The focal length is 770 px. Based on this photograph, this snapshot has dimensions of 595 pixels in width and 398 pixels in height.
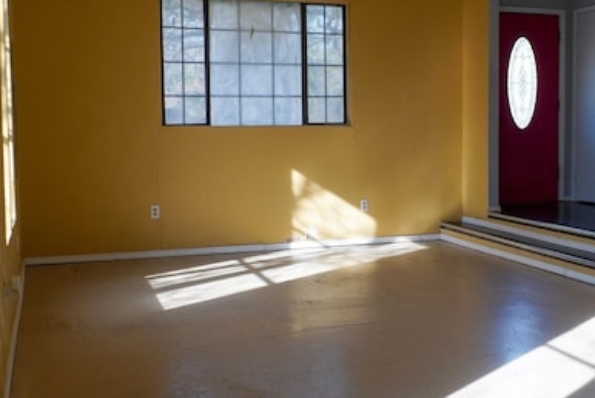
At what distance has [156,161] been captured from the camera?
6.68m

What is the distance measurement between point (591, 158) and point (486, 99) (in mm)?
1824

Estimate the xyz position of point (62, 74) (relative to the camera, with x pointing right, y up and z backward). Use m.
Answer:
(-1.88, 1.00, -6.41)

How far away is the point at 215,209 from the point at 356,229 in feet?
4.48

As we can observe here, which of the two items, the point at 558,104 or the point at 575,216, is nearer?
the point at 575,216

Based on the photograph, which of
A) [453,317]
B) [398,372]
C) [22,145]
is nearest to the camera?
[398,372]

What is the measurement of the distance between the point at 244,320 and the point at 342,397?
1.41 meters

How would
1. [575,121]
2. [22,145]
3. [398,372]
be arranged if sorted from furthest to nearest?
1. [575,121]
2. [22,145]
3. [398,372]

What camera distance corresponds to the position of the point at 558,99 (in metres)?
8.45

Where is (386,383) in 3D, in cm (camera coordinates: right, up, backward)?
(40, -82, -345)

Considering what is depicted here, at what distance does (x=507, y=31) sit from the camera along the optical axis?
812 cm

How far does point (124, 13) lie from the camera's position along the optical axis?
6498 millimetres

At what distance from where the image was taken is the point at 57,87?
6410mm

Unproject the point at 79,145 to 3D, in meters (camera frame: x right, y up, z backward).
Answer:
(-1.77, 0.44, -6.49)

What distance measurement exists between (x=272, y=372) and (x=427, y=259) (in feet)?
10.1

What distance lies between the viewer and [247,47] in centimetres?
690

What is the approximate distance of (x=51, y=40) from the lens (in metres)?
6.37

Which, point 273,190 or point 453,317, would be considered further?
point 273,190

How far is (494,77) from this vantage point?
7.18 meters

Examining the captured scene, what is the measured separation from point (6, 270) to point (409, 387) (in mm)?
2094

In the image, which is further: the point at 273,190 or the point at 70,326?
the point at 273,190

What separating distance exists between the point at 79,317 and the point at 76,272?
1424mm

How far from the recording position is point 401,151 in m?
7.40
